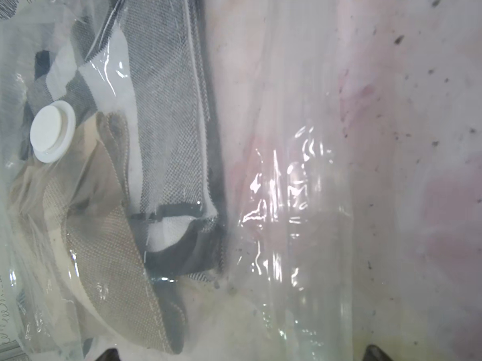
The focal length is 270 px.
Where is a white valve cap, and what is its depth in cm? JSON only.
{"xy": [53, 128], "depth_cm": 22.3}
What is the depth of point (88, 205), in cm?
21.0
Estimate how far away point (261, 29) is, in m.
0.143
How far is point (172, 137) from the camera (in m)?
0.200
